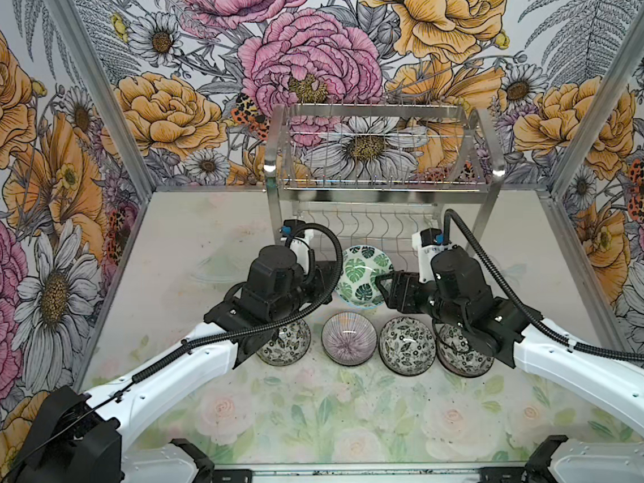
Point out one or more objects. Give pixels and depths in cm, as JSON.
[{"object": "purple striped bowl", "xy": [348, 338], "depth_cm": 91.3}]
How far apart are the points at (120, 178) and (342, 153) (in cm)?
58.6
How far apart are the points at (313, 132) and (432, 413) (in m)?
0.718
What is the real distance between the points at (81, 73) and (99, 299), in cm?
51.3
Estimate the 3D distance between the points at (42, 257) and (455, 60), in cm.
95.6
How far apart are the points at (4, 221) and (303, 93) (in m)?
0.648
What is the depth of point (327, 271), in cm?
71.9
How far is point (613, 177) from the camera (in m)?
1.045
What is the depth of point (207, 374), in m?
0.543
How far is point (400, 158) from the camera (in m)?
1.199
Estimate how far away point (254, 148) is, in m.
1.166
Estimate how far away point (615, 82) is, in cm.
99.5
